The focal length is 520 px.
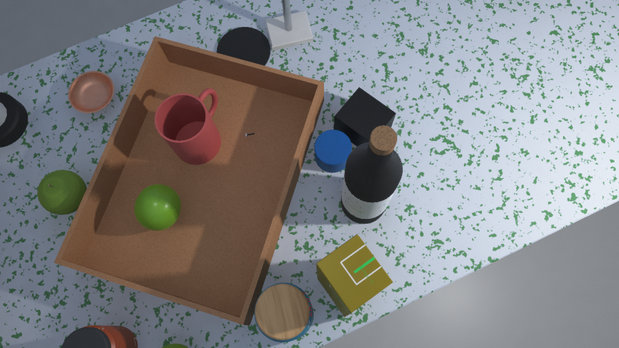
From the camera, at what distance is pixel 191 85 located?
3.075 feet

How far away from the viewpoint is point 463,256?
0.842 m

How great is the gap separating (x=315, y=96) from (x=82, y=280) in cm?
48.1

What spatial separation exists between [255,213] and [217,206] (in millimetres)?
65

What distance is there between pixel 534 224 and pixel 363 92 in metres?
0.352

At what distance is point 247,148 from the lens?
90.0 cm

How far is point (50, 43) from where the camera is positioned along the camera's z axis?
174.8cm

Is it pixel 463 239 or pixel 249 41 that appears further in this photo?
pixel 249 41

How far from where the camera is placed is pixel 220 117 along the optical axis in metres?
0.919

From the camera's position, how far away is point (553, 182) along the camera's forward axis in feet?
2.867

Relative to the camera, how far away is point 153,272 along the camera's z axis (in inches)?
33.20

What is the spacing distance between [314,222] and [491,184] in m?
0.303

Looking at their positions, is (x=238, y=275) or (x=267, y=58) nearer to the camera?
(x=238, y=275)

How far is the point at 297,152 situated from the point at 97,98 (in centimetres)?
39.2

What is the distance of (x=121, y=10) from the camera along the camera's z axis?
1.778 m

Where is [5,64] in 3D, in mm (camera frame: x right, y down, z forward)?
(-1005, -363, 1729)

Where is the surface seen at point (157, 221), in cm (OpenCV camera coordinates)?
(-23.5, 7.4, 80.6)

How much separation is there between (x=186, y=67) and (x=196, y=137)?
8.49 inches

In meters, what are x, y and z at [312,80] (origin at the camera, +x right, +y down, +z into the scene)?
(0.005, -0.153, 0.855)

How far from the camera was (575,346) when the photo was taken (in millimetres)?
1437
